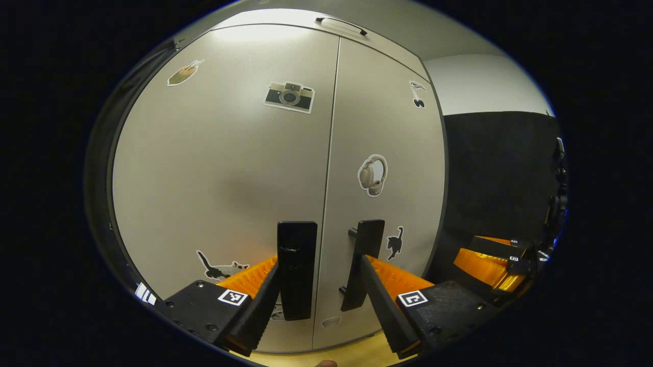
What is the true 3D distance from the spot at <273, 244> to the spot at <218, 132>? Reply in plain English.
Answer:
I get 5.0 in.
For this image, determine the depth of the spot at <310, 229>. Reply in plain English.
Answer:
Estimated at 5.1 in.
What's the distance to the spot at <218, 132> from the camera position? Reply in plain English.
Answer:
The depth is 4.6 in.
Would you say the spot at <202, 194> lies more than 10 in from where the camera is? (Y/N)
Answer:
N.
